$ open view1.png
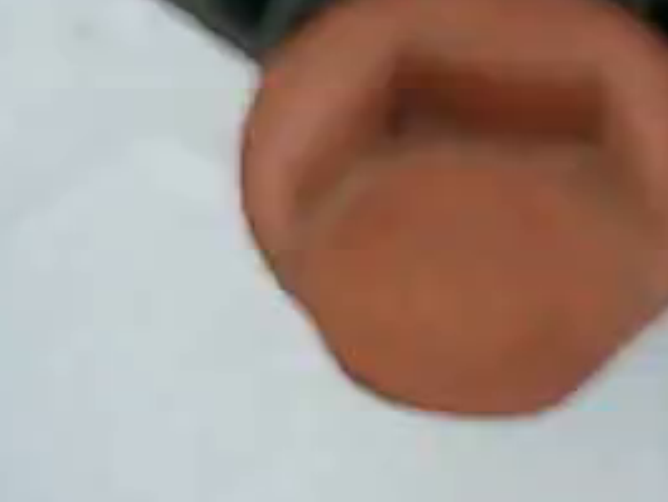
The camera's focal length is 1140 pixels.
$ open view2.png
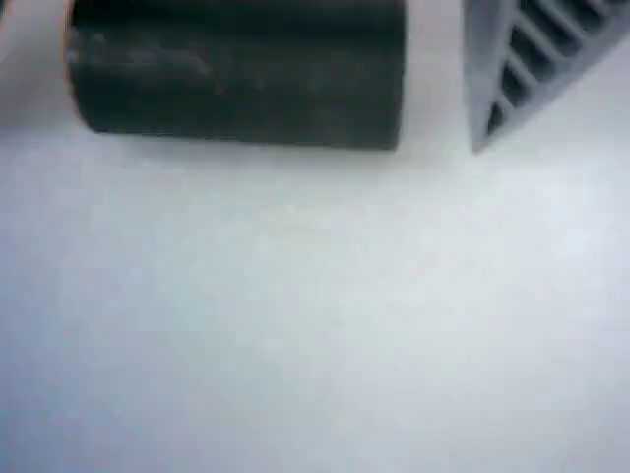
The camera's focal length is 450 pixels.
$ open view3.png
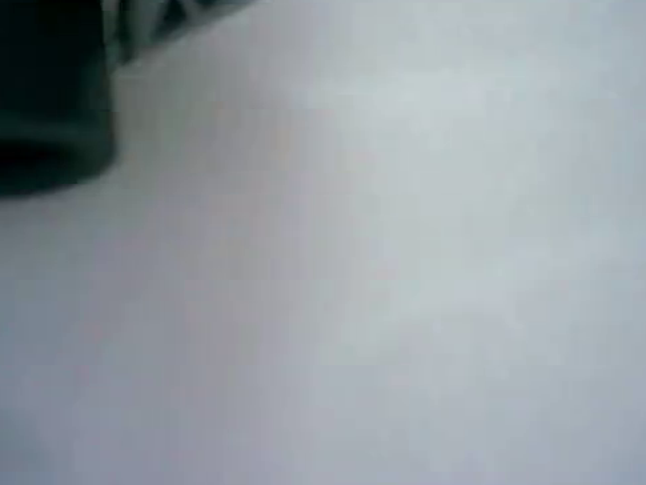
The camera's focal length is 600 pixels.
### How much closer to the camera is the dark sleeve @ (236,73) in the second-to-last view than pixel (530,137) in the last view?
75 mm.

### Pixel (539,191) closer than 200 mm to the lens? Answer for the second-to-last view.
Yes.

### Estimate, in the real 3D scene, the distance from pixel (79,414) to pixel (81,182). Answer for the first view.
Roughly 54 mm.

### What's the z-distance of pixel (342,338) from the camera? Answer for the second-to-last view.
Roughly 127 mm.

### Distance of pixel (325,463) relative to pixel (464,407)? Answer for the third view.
Roughly 39 mm.

